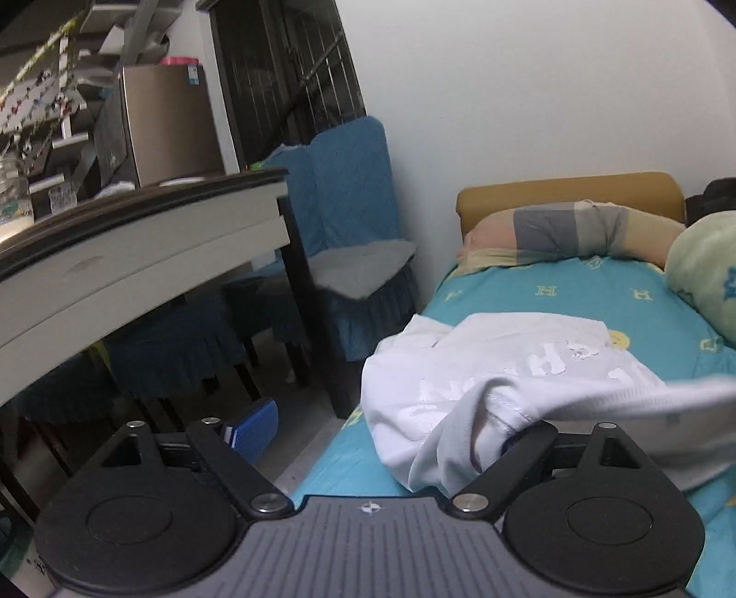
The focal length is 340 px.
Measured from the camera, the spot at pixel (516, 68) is 879mm away.
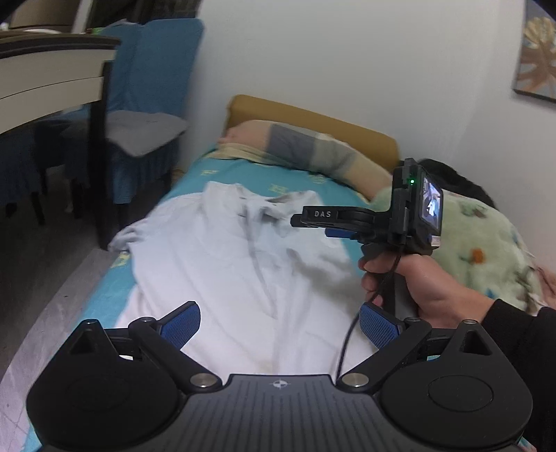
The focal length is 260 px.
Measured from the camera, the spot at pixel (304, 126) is 1025mm away.
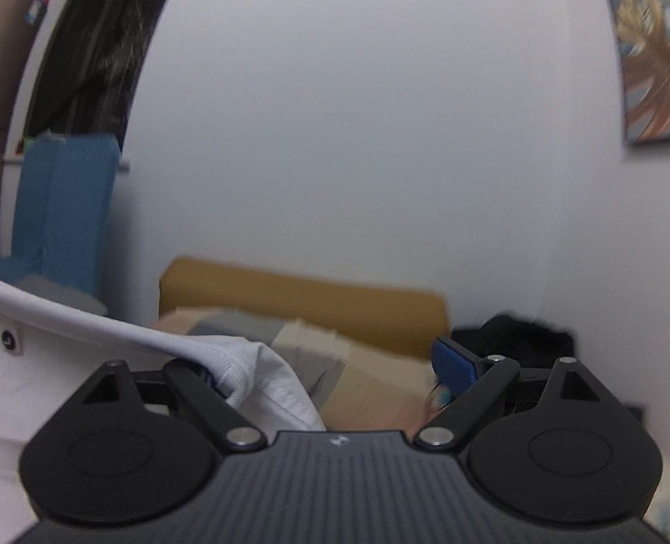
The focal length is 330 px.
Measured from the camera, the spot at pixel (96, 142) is 739mm away.
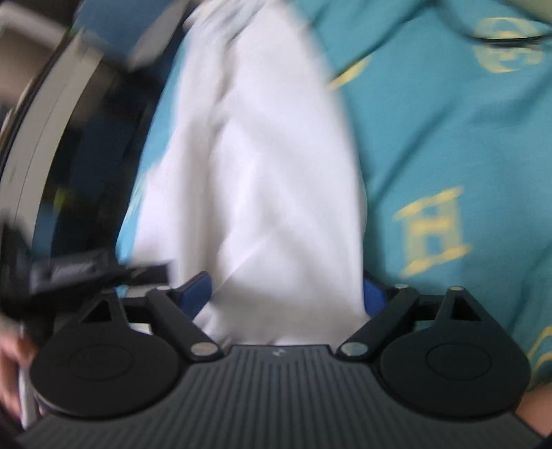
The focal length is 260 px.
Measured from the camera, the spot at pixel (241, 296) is 159mm away.
